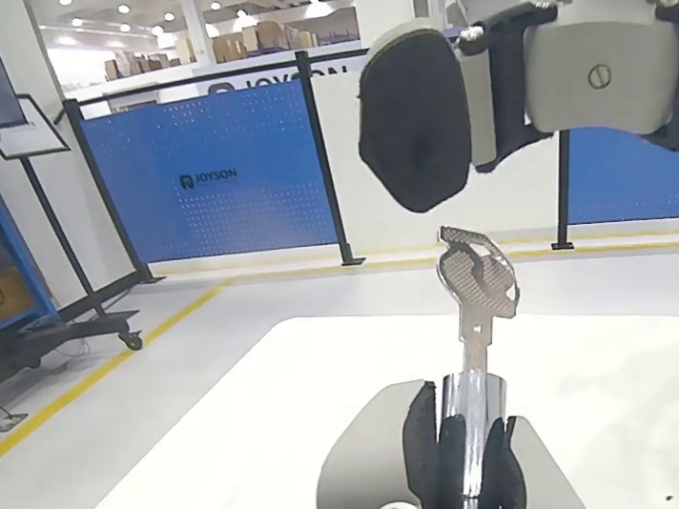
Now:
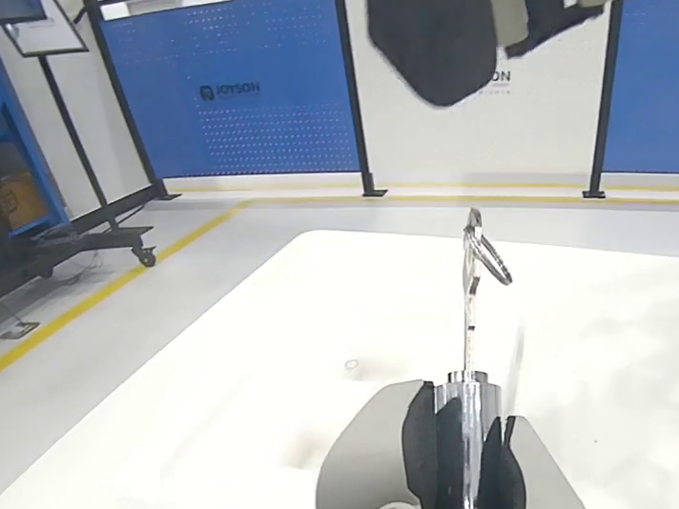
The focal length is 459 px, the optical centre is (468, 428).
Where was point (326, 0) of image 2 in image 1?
[296, 89]
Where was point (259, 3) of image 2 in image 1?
[234, 96]
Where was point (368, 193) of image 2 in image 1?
[347, 262]
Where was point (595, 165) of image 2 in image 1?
[561, 217]
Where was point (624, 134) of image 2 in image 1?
[585, 184]
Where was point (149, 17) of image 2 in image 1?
[128, 115]
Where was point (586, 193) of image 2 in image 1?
[554, 244]
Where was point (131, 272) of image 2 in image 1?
[118, 356]
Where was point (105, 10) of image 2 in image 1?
[85, 110]
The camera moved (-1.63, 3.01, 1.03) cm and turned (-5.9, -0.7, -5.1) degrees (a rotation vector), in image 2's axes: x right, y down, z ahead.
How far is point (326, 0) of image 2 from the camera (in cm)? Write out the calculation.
Same point in image 1: (296, 89)
Lens distortion: too large to triangulate
Depth ≈ 228.7 cm
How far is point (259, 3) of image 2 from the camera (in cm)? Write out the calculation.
Same point in image 1: (234, 96)
Lens distortion: too large to triangulate
Depth ≈ 232.2 cm
